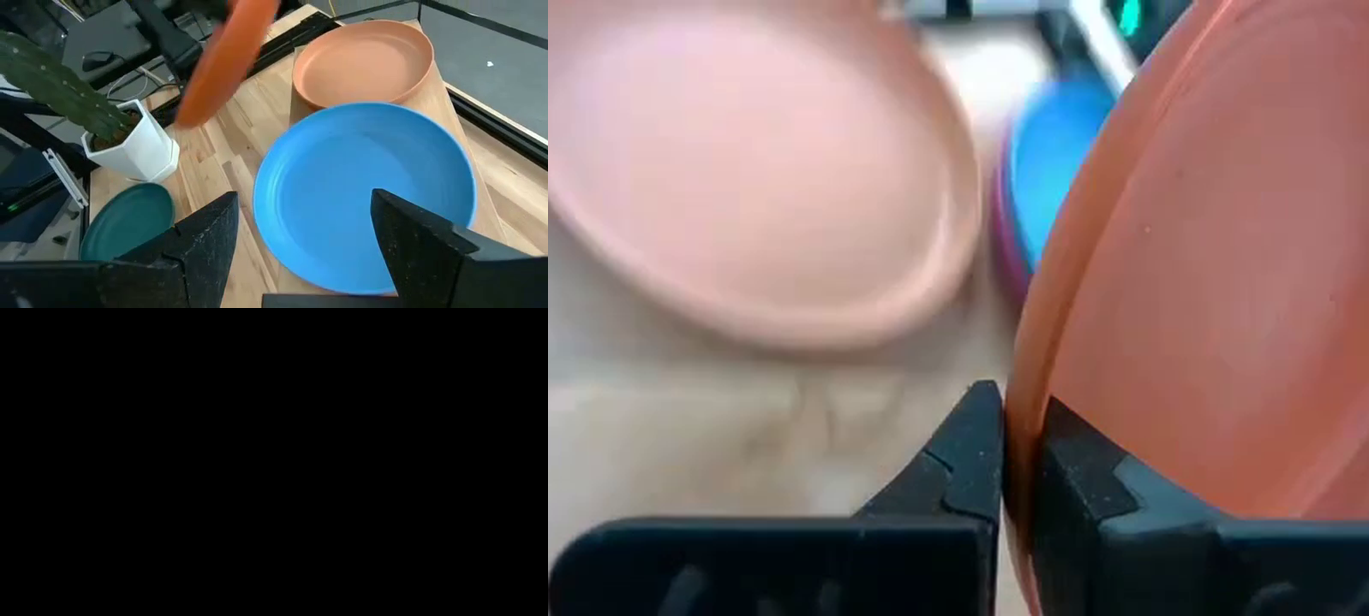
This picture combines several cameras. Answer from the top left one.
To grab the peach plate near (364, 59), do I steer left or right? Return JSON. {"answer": "right"}
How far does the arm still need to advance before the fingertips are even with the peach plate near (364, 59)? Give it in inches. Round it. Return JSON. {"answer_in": 13}
